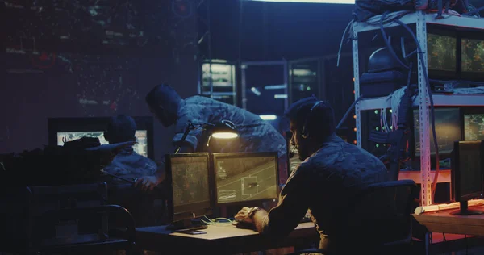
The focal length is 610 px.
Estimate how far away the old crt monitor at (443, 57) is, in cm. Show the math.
Opposite edges: (441, 29), (441, 78)
True span ~ 34.5 cm
Span in the image = 78 - 29 = 49 px
Depth = focal length * true span / span in the image = 610 * 34.5 / 49 = 429.5 cm
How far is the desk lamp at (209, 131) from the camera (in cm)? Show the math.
Opposite edges: (174, 145), (237, 133)
True span ~ 39.2 cm
Span in the image = sqrt((237 - 174)**2 + (145 - 133)**2) = 64 px
Depth = focal length * true span / span in the image = 610 * 39.2 / 64 = 373.6 cm
